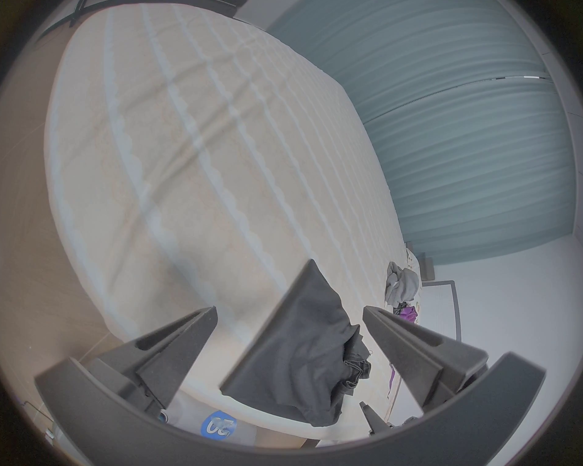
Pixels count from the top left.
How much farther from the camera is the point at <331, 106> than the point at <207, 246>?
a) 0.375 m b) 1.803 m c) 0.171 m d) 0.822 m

a)

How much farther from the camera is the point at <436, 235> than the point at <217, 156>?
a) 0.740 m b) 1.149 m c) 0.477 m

b)

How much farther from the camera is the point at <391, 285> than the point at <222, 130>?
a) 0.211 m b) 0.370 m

b)

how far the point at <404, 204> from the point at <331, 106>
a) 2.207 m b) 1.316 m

b)

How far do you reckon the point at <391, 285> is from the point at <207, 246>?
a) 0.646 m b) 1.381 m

a)

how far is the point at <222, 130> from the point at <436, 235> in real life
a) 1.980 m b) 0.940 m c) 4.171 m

a)

